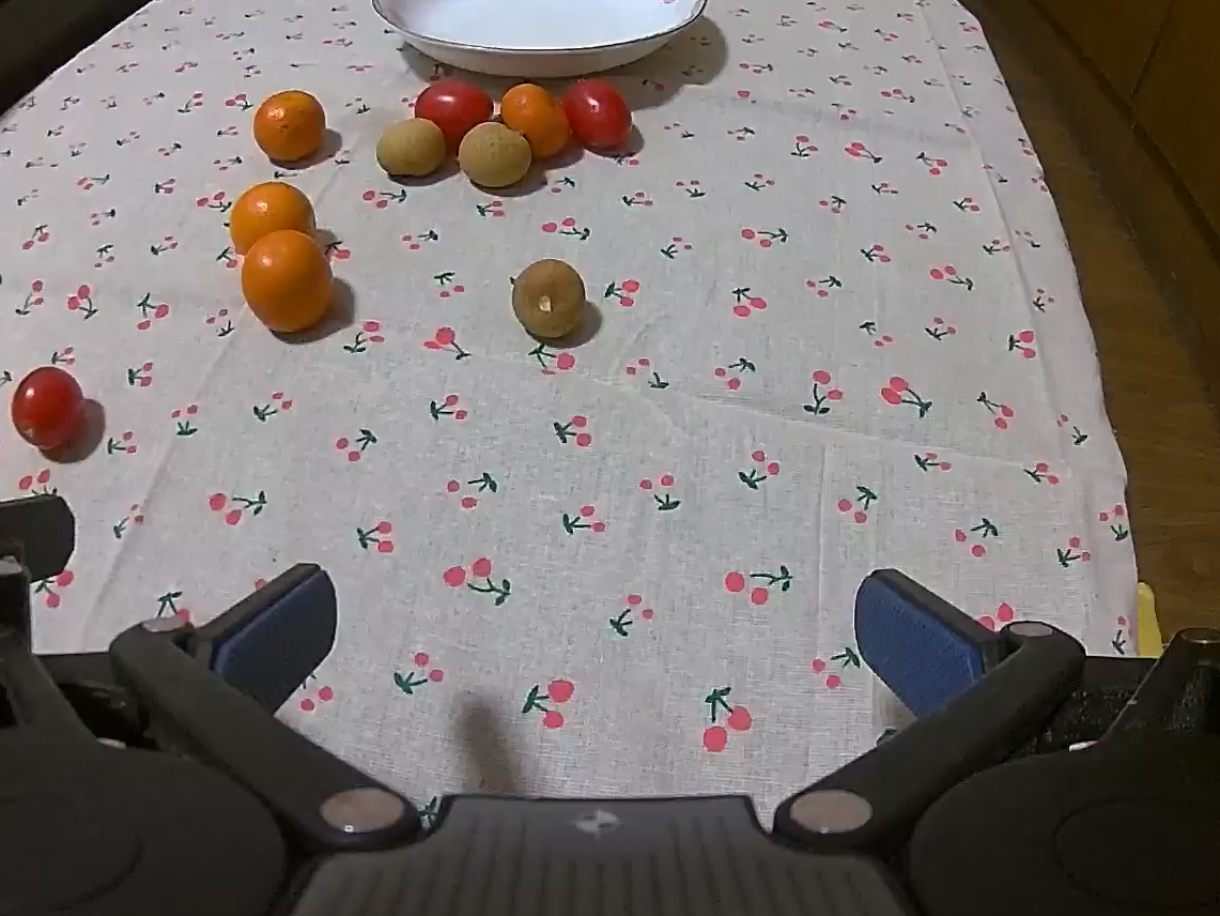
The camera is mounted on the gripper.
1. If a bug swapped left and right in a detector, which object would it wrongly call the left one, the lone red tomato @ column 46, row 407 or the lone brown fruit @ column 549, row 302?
the lone brown fruit
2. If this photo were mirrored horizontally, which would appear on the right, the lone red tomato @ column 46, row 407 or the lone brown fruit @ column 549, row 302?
the lone red tomato
